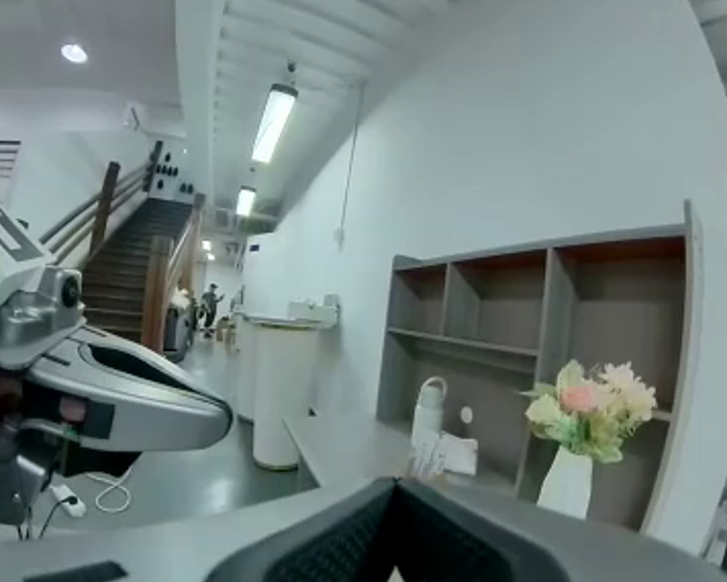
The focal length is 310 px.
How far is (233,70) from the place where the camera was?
2.175 metres

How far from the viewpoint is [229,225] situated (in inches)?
201.63

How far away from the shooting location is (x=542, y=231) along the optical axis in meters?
0.678

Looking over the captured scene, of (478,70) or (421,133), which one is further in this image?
(421,133)

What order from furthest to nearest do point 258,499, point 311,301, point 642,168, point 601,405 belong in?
point 311,301, point 258,499, point 642,168, point 601,405

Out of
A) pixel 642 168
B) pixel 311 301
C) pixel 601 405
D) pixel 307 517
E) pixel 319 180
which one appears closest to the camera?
pixel 307 517

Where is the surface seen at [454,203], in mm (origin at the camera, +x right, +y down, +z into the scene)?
(305, -305, 1014)

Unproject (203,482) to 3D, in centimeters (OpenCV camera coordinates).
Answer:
(-72.7, 81.6, 113.5)

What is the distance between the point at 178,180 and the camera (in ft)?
20.019

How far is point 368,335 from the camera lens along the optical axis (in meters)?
1.461

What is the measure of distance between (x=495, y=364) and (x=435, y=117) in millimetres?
1037

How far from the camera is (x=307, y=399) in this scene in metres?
1.494

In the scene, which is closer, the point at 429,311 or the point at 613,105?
the point at 613,105

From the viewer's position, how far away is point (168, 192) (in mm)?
6019

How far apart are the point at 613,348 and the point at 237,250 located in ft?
17.971

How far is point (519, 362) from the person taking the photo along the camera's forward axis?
0.675 meters

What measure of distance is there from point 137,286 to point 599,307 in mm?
4534

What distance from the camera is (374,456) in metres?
0.739

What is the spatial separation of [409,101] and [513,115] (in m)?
0.810

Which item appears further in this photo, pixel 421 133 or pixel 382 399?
pixel 421 133

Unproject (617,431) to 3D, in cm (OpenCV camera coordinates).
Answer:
(32.0, 17.3, 28.6)

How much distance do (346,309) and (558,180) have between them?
4.271 feet

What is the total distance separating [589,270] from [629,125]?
1.111ft
